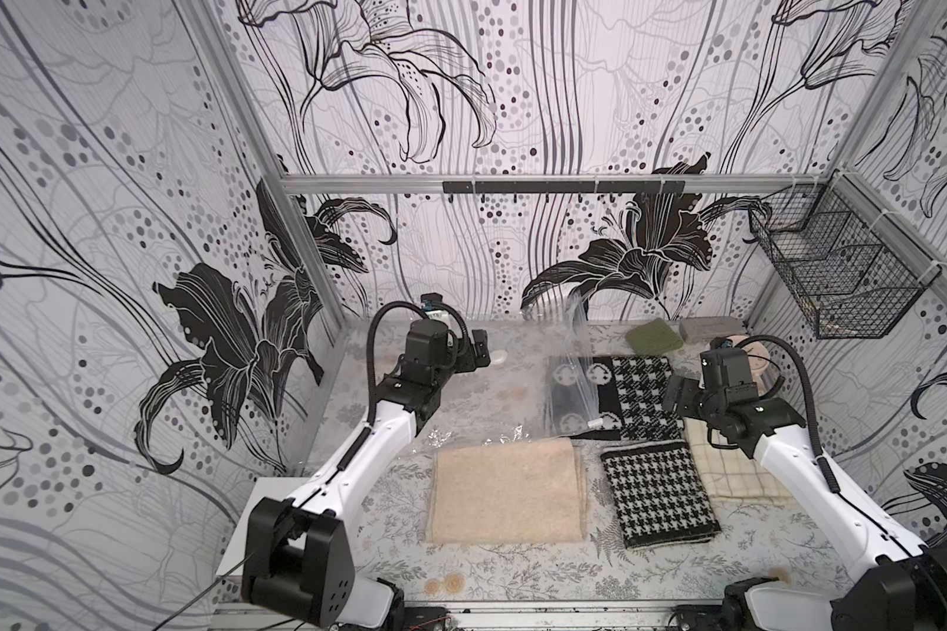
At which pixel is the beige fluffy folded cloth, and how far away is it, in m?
(500, 492), 0.887 m
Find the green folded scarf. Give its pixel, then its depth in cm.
(654, 337), 115.3 cm
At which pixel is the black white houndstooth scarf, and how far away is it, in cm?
(660, 496), 86.8 cm
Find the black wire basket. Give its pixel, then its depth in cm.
(846, 263), 90.3 cm
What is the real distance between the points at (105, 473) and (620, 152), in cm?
101.6
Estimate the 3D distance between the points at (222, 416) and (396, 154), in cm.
61.5
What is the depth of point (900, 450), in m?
0.784
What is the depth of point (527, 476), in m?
0.902
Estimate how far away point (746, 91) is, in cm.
81.9
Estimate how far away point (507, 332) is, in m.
1.213
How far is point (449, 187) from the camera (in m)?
0.917
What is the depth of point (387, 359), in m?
1.162
